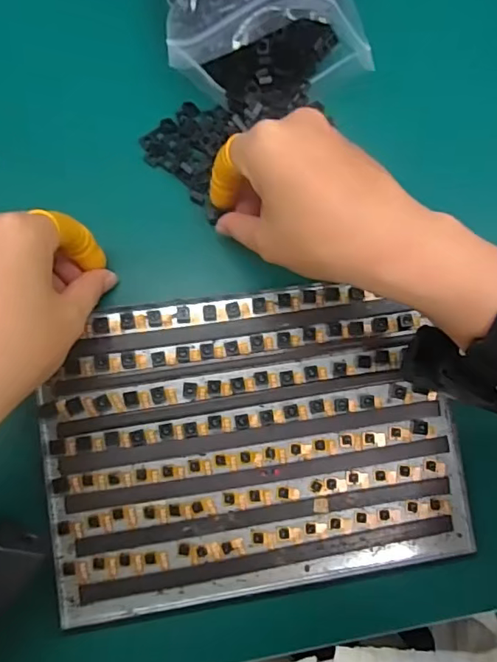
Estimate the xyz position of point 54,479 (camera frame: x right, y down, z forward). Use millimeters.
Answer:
(-112, 89, 303)

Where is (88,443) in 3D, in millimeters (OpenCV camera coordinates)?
(-94, 69, 310)

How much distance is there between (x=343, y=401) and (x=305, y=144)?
152 millimetres

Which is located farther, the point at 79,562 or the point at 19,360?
the point at 79,562

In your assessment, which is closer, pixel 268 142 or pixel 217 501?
pixel 268 142

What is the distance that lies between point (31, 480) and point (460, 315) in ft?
0.805

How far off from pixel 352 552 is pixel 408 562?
0.119 ft

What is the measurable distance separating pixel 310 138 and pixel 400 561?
247 mm

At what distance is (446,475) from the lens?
12.35 inches

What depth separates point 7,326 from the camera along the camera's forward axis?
0.242 meters

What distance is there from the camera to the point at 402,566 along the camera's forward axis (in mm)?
304

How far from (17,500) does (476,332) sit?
0.254 meters

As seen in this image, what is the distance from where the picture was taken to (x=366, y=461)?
0.316m

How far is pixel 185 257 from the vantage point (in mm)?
607

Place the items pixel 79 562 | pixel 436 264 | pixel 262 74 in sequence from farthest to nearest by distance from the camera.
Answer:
pixel 262 74 > pixel 79 562 > pixel 436 264

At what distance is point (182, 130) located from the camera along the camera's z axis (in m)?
0.355

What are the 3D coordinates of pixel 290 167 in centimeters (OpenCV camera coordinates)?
(2.0, -7.3, 24.6)

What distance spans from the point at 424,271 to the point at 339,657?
0.190 m

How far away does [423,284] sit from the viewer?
0.765 ft

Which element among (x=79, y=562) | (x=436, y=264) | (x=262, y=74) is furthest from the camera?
(x=262, y=74)

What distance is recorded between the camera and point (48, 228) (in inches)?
10.42

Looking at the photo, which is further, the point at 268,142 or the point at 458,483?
the point at 458,483

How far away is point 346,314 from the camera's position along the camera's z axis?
33.2 centimetres
